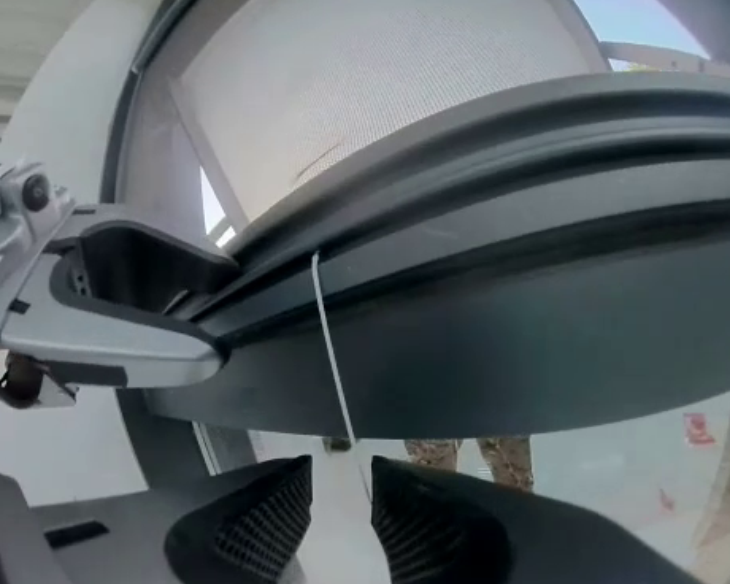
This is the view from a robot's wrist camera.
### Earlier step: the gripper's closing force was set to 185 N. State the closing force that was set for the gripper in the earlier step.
185 N

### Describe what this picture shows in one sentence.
A wrist-camera view shows dark ridged gripper jaws near a thin white cord hanging over a large dark curved panel, with another gray gripper-like device at the left and a pale mesh surface behind.

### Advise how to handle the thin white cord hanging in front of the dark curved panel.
Close the jaws gently around the cord and avoid yanking it.

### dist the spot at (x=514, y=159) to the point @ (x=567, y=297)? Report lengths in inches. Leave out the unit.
2.0

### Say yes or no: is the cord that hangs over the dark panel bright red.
No, the cord is white.

